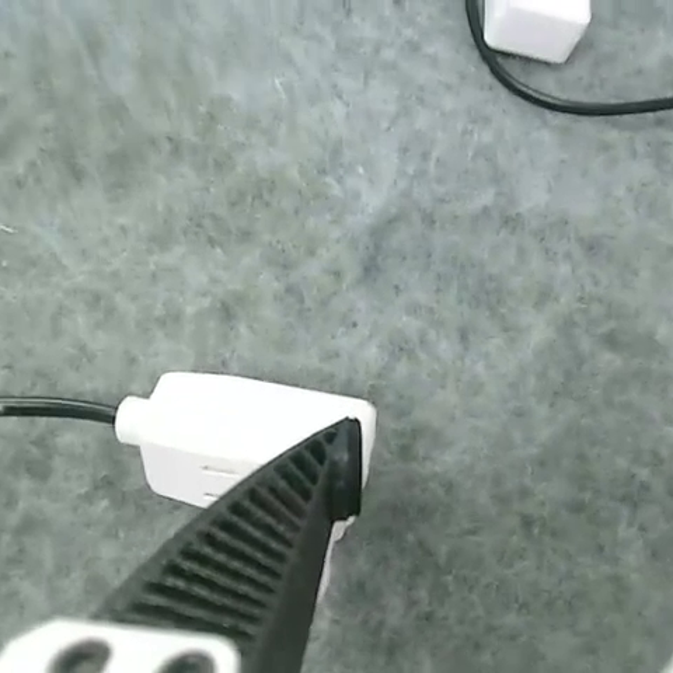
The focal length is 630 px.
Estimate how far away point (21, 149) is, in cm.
17.2
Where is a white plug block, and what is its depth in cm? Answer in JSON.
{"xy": [533, 28], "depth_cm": 20.2}
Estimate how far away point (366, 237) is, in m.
0.18
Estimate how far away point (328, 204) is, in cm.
18.5
